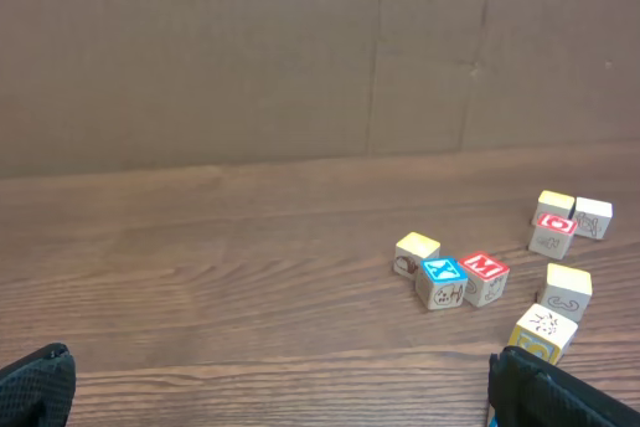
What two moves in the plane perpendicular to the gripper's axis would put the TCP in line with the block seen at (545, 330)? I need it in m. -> You'd move 0.182 meters to the right and 0.114 meters down.
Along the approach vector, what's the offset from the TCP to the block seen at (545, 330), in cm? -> The block seen at (545, 330) is 14.4 centimeters ahead.
